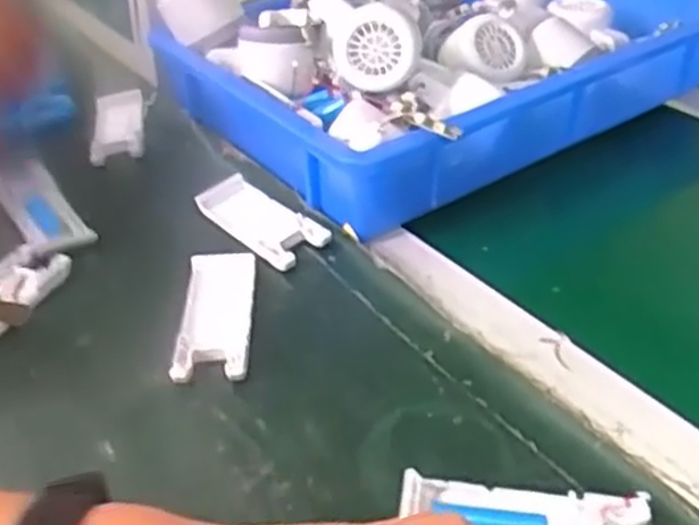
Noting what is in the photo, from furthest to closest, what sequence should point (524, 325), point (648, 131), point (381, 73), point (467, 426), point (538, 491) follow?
point (648, 131)
point (381, 73)
point (524, 325)
point (467, 426)
point (538, 491)

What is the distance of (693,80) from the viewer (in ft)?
2.35

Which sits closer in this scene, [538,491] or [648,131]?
[538,491]

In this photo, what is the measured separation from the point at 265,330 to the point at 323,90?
19.7cm

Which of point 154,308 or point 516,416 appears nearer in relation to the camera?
point 516,416

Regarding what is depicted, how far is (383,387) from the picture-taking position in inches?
18.37

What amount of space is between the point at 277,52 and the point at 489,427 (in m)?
0.32

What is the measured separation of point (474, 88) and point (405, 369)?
0.22m

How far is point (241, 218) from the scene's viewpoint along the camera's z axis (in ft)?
1.90

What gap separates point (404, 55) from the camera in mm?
561

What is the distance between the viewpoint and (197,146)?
25.06 inches

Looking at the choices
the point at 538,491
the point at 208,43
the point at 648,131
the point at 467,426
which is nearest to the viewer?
the point at 538,491

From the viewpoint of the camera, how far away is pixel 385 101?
0.58m

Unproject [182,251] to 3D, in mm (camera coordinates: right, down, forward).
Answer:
(-109, -8, 551)

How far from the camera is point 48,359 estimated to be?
0.48 m

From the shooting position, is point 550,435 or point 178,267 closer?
point 550,435

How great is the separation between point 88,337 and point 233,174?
6.55 inches

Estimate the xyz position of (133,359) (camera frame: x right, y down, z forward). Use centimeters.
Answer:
(-12.1, 5.3, 48.0)

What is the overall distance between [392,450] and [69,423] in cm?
16.8

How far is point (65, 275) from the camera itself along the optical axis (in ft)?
1.75

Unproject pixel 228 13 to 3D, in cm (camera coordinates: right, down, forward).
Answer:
(-9.6, -19.7, 65.7)

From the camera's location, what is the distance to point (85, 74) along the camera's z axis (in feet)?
2.32

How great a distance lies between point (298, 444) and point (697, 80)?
492mm
